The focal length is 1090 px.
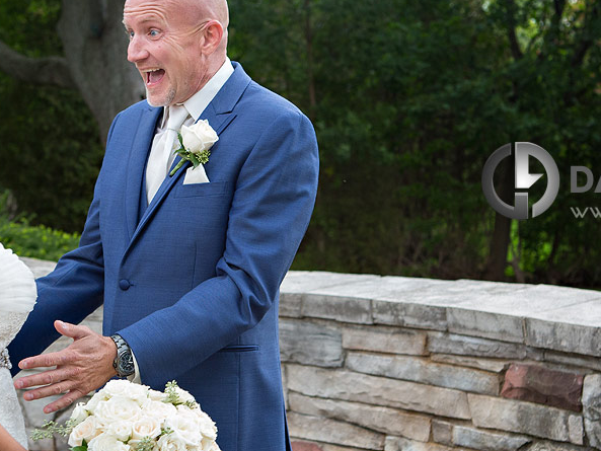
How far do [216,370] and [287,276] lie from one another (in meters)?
2.60

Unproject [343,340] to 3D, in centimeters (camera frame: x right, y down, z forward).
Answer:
(18, 48, 457)

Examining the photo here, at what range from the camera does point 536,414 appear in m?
3.97

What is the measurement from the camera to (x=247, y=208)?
2490mm

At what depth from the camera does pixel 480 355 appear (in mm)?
4134

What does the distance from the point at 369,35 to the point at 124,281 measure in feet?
40.9

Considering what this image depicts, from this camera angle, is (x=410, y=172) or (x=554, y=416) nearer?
(x=554, y=416)

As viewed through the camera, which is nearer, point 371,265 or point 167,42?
point 167,42

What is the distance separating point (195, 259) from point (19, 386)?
500 millimetres

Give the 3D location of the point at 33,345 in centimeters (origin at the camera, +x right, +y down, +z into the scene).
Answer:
(-69, 31, 278)

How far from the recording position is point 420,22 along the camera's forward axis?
15043 millimetres

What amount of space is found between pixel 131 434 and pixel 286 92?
13221mm

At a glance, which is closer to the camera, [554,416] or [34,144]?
[554,416]

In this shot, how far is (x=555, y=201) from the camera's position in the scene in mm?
15763

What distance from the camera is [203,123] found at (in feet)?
8.39

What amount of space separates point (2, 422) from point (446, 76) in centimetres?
1277

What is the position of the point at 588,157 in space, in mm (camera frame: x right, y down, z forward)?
(4070, -958, 15508)

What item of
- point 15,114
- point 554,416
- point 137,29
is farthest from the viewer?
point 15,114

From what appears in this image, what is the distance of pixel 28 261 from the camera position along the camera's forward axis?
6020mm

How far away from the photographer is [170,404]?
7.39 ft

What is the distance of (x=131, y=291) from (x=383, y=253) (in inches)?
495

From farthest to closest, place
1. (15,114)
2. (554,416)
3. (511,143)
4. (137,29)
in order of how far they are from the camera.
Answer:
(15,114)
(511,143)
(554,416)
(137,29)

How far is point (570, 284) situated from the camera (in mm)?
15997
